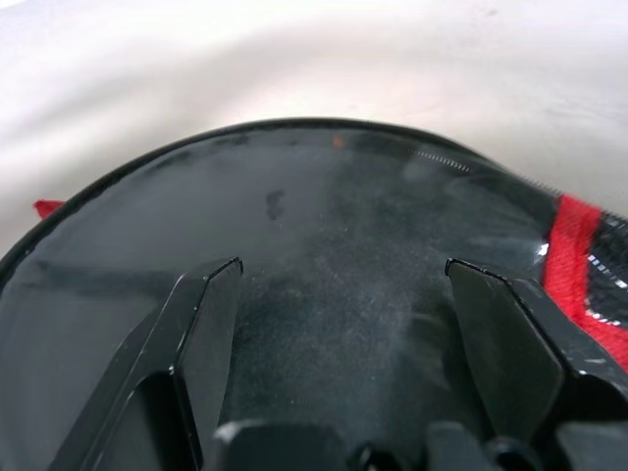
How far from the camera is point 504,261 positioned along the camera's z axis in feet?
0.38

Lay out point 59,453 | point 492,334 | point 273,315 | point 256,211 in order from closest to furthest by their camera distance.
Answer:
point 59,453 < point 492,334 < point 273,315 < point 256,211

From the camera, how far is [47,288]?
124 mm

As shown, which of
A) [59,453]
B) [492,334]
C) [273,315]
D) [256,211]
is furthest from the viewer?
[256,211]

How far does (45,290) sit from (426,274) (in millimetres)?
120

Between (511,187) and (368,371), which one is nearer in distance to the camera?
(368,371)

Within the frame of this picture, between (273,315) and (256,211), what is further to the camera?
(256,211)

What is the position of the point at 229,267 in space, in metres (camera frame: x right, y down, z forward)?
(-0.021, 0.008, 0.098)

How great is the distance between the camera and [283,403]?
94 millimetres

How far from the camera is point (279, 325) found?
108 mm

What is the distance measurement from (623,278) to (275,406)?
0.10 metres

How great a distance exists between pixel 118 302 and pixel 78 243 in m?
0.04

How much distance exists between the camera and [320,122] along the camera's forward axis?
0.17 meters

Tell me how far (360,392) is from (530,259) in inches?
2.57

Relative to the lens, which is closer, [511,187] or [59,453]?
[59,453]

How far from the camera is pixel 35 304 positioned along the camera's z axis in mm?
120

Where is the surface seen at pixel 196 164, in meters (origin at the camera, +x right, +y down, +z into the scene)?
(-0.049, -0.031, 0.163)

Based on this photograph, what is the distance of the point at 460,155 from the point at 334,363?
0.320ft

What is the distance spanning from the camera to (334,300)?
112 mm

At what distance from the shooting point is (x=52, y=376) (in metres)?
0.10

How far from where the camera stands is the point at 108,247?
135 mm

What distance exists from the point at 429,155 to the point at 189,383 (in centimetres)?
12.6

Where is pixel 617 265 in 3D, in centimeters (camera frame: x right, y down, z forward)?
(8.5, 0.8, 10.6)
